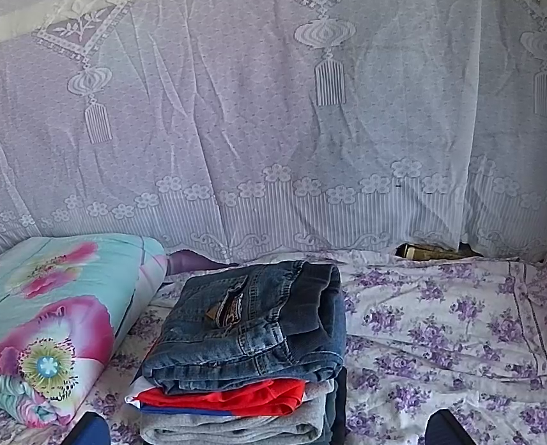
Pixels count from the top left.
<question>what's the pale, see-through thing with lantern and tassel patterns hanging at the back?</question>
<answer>it's a lace curtain.</answer>
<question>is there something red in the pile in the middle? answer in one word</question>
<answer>yes</answer>
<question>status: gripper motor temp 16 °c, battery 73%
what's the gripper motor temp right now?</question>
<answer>16 °c</answer>
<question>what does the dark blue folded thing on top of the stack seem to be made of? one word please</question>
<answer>denim</answer>
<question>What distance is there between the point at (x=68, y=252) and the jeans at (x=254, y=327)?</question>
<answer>About 527 millimeters.</answer>
